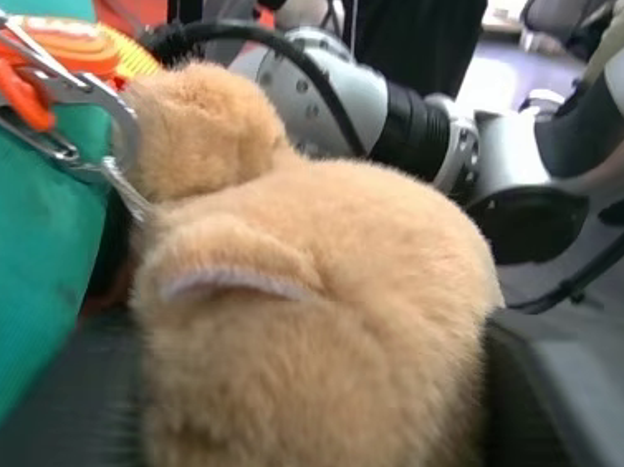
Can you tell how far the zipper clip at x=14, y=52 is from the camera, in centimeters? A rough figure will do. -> 9 cm
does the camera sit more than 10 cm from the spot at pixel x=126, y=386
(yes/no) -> No
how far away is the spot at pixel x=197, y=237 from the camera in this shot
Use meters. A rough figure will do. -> 0.08 m
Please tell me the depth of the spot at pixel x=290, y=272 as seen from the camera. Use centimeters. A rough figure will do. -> 8 cm
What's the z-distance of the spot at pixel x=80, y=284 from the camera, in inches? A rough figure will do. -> 3 in
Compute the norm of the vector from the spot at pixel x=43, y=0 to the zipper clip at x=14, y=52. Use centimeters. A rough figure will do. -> 2 cm
